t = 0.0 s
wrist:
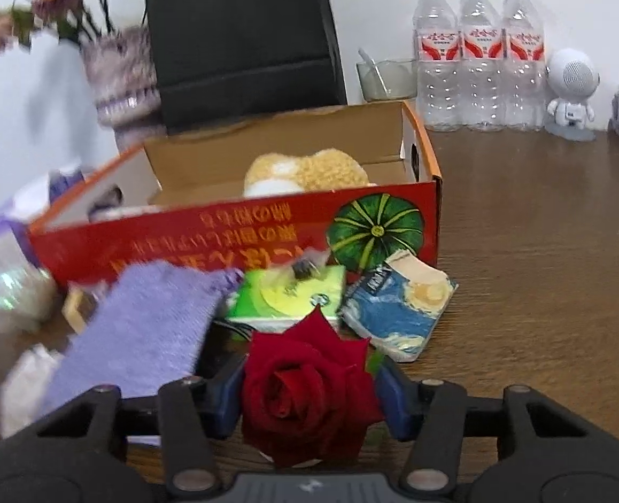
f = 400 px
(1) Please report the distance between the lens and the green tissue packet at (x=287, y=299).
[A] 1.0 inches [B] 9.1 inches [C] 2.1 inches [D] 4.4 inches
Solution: B
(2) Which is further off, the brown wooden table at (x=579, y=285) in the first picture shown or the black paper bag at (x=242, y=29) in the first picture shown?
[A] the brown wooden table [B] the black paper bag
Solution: B
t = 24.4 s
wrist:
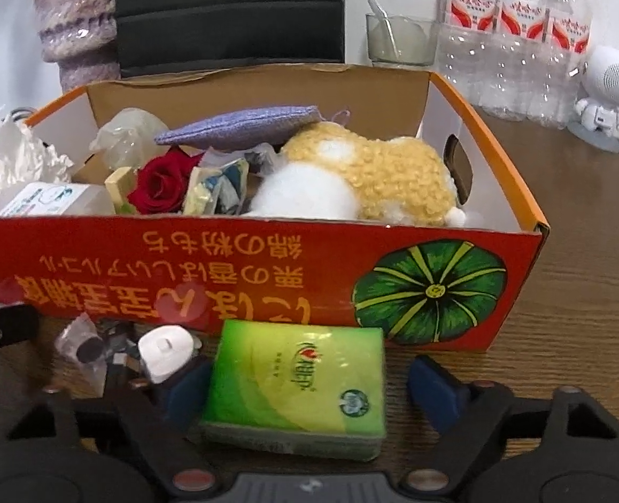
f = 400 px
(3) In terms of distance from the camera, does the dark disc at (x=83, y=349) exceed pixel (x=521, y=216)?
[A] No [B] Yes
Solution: B
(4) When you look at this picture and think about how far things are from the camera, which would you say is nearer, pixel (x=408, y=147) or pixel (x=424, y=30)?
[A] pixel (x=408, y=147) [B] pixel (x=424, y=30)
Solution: A
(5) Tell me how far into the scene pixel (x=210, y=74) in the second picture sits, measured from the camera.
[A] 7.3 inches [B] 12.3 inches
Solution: B
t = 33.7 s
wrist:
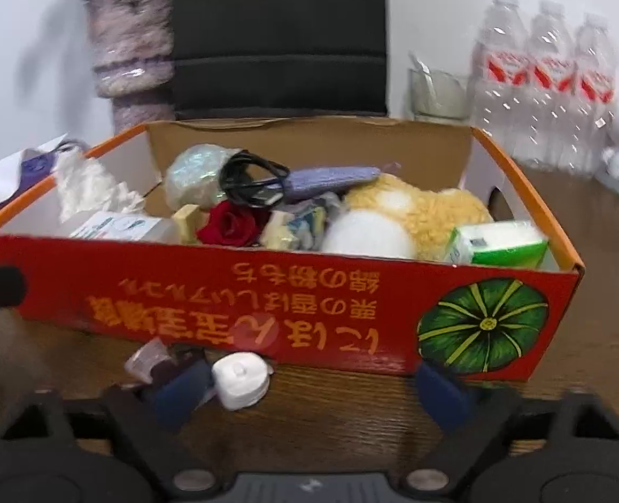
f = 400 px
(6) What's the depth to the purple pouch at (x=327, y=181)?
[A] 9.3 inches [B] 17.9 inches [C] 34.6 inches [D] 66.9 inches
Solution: A
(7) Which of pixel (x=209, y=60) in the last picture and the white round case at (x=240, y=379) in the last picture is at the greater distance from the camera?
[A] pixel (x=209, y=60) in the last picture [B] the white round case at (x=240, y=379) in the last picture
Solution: A
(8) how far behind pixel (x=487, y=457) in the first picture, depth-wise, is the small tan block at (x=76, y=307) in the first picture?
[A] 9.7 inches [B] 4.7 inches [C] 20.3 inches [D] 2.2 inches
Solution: B
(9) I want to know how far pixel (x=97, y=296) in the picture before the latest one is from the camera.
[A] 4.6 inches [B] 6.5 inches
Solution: B
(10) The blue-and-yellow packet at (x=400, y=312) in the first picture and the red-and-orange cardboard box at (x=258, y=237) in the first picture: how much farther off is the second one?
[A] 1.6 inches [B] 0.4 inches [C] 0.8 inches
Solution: A
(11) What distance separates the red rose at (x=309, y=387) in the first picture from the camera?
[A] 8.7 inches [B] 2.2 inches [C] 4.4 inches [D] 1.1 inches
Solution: C
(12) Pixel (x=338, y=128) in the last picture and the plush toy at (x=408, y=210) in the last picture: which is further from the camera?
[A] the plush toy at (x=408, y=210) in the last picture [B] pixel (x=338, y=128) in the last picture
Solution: B
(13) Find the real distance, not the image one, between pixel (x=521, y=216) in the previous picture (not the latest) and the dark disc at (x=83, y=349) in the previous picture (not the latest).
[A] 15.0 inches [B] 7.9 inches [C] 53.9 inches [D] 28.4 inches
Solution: B
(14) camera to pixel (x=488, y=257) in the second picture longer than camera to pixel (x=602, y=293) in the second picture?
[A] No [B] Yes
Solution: A
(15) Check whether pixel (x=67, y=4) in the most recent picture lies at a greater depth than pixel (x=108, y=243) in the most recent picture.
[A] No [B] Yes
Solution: B
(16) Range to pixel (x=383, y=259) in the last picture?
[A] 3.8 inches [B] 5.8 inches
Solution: B
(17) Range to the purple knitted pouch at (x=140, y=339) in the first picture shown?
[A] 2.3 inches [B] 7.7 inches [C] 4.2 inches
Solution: B
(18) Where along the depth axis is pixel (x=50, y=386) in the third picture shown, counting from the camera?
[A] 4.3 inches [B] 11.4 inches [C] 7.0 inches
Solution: C
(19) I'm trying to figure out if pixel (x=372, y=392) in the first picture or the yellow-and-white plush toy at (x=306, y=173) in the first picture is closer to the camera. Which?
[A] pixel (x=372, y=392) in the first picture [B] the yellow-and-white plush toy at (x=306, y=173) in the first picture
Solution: A
